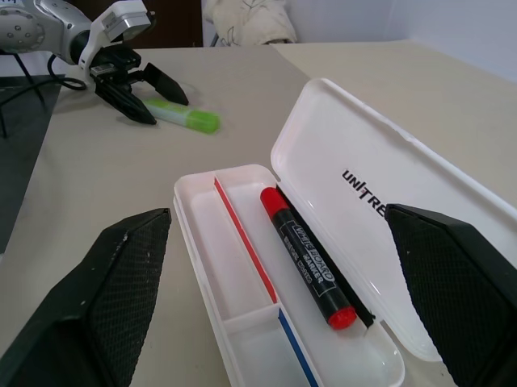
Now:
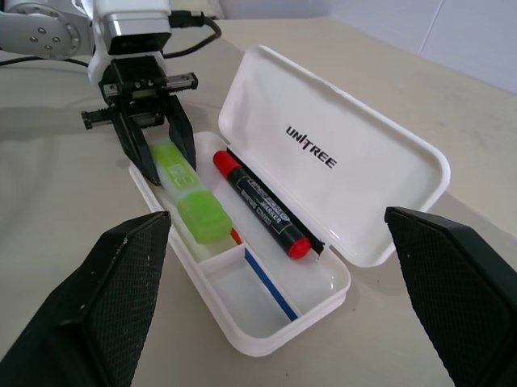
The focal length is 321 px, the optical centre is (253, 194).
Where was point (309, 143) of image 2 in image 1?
[368, 192]
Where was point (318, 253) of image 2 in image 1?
[367, 326]
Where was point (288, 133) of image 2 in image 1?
[345, 177]
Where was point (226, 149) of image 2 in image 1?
[276, 186]
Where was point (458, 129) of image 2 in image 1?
out of view
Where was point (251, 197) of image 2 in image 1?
[294, 246]
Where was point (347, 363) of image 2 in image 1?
out of view
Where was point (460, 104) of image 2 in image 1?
out of view
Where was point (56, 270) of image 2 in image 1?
hidden
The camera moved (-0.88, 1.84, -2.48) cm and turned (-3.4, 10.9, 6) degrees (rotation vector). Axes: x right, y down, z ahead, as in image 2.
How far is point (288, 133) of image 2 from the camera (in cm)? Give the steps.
Match in image 1: (345, 177)
Lens distortion: small
Corrected for the turn = (345, 177) rotated by (3.4, -10.9, -6) degrees = (279, 153)
Parallax in y = 153 - 133 = 20 px
Pixels from centre = 153 - 194 = -41 px
Depth = (focal length * move down - pixels from centre * move ahead) / parallax = (321 * 1.84 - (-41) * (-2.48)) / 20 = (590.64 - 101.68) / 20 = 488.96 / 20 = 24.4 cm
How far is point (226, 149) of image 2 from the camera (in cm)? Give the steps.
Match in image 1: (276, 186)
Lens distortion: small
Corrected for the turn = (276, 186) rotated by (3.4, -10.9, -6) degrees = (213, 168)
Parallax in y = 168 - 149 = 19 px
Pixels from centre = 168 - 194 = -26 px
Depth = (focal length * move down - pixels from centre * move ahead) / parallax = (321 * 1.84 - (-26) * (-2.48)) / 19 = (590.64 - 64.48) / 19 = 526.16 / 19 = 27.7 cm
